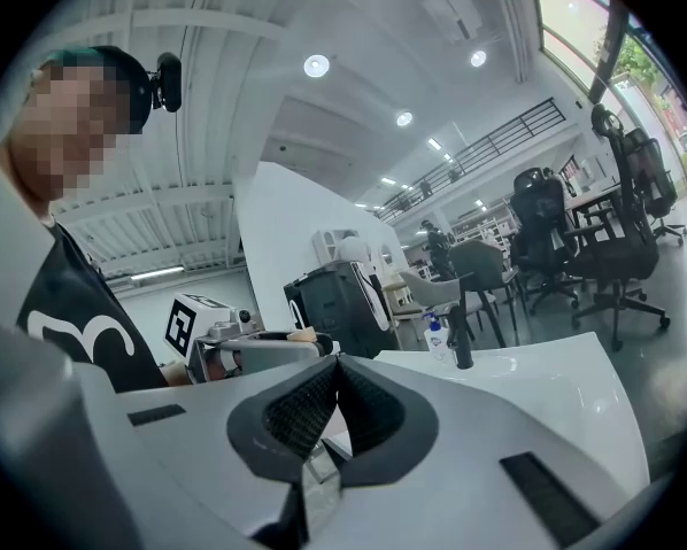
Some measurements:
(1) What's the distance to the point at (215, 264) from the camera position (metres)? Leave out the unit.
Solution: 3.95
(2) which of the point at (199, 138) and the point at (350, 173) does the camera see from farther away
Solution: point at (350, 173)
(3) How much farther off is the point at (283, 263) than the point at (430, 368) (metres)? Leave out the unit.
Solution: 2.00
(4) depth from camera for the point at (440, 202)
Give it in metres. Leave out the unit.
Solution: 5.06
